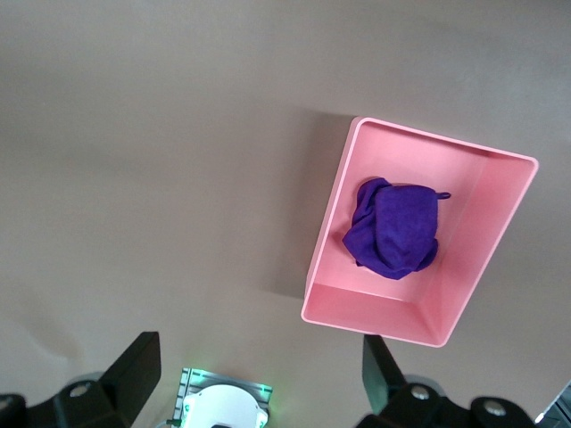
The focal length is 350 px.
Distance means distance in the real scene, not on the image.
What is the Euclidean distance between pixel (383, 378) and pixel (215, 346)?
Approximately 64.9 centimetres.
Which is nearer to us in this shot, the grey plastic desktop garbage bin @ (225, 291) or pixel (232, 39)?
No grey plastic desktop garbage bin in view, so I can't say.
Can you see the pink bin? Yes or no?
yes
